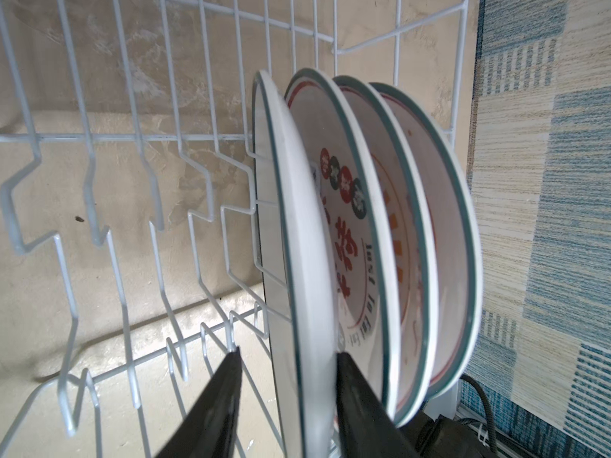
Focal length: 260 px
Point x=194, y=76 lies at roughly 19.0cm from the camera.
Point x=561, y=299 lies at roughly 51.5cm from the camera.
Point x=423, y=426 lies at roughly 41.4cm from the camera.
Point x=126, y=137 lies at roughly 17.0cm from the camera.
Point x=82, y=114 lies at roughly 15.3cm from the camera.
Point x=402, y=396 lies at roughly 11.2cm from the camera.
The range from the camera to point x=289, y=180 is 7.3cm.
